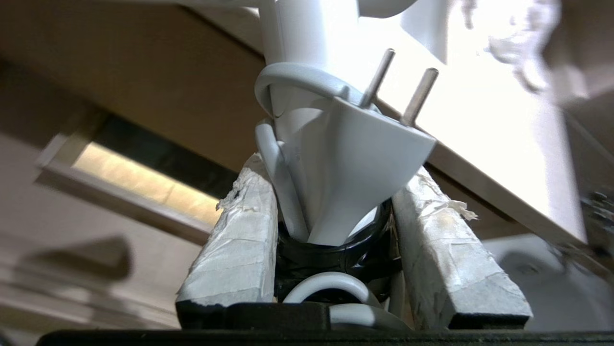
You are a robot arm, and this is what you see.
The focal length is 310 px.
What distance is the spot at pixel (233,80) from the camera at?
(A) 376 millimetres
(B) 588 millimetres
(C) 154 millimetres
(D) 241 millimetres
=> A
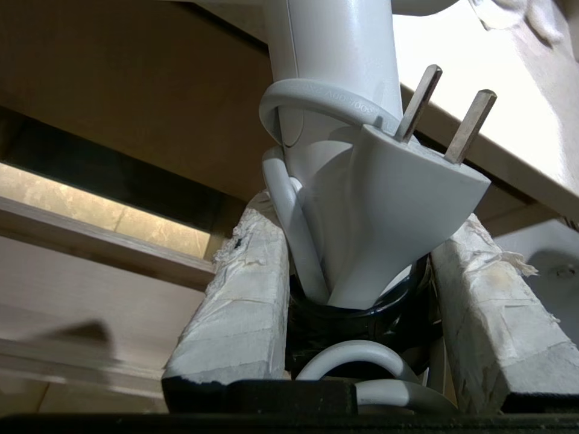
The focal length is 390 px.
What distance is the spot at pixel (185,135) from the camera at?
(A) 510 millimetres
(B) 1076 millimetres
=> A
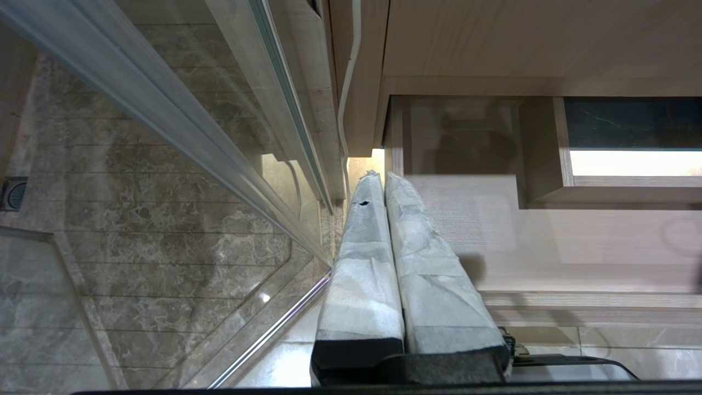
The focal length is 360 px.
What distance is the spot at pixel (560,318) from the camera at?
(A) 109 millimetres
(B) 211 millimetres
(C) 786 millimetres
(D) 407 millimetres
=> D
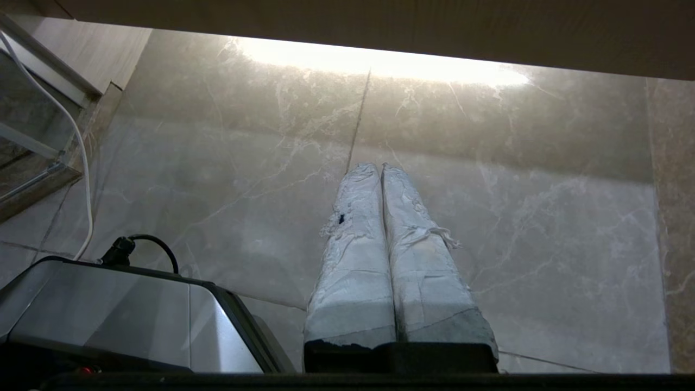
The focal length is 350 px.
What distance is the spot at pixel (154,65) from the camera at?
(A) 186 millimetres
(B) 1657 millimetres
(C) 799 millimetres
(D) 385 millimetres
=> C
